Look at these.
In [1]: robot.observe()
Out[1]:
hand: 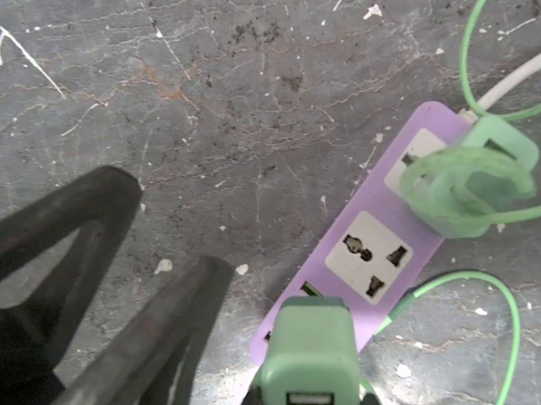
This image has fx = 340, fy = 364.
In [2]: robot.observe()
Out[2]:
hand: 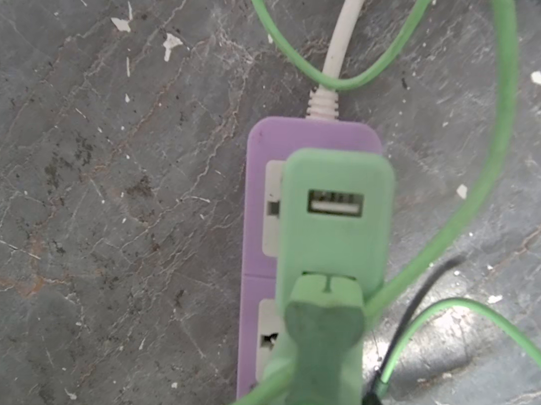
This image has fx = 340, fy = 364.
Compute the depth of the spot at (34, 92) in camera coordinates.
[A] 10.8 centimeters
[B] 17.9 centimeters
B

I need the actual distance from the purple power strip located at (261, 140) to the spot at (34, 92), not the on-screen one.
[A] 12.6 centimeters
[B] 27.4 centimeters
A

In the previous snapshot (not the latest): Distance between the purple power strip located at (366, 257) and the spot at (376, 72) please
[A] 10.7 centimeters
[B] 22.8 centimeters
A

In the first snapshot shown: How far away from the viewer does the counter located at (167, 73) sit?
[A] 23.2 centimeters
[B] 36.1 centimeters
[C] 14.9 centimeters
A

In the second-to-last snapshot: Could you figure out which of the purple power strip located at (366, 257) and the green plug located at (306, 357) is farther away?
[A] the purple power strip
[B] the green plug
A

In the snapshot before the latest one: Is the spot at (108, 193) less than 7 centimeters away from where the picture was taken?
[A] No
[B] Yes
A

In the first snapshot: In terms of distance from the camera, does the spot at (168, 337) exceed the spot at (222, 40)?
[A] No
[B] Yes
A

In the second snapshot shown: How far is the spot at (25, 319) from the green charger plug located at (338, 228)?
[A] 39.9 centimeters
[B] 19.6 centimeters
B

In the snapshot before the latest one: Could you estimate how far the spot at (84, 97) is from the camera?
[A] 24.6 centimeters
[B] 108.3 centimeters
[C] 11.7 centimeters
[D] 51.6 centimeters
A

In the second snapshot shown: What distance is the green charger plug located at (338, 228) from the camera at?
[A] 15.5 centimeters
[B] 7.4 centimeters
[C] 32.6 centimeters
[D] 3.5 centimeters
B

